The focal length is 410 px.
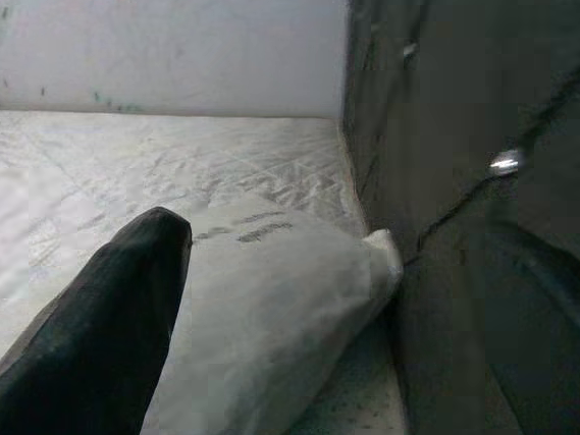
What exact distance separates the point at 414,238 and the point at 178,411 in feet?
0.92

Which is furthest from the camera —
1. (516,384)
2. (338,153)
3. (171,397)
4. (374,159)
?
(338,153)

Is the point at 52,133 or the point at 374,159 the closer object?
the point at 374,159

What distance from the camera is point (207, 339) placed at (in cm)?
36.2

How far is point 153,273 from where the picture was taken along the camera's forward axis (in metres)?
0.08

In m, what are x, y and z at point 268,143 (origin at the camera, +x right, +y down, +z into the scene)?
(-0.059, -0.204, 1.142)

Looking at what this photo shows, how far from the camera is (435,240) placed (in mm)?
373

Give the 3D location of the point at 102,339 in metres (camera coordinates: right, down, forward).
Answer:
(-0.028, 0.018, 0.062)

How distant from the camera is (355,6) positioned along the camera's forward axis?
39.54 inches

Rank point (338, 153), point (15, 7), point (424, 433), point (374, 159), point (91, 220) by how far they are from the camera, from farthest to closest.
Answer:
point (15, 7), point (338, 153), point (91, 220), point (374, 159), point (424, 433)

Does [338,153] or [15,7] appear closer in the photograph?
[338,153]

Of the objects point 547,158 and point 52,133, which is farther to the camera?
point 52,133

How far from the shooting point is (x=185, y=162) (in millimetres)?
1038

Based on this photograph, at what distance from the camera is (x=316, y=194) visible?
904 mm

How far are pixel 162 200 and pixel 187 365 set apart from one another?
58.8 centimetres

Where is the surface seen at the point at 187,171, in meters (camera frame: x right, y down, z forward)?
(-0.246, -0.109, 0.993)

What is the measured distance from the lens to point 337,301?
17.87 inches

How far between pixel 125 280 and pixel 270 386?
12.98 inches

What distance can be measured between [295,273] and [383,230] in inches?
7.30

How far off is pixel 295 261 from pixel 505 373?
37.7 cm

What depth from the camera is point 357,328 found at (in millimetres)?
481

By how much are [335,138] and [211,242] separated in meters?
0.77

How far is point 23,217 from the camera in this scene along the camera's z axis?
0.81 m
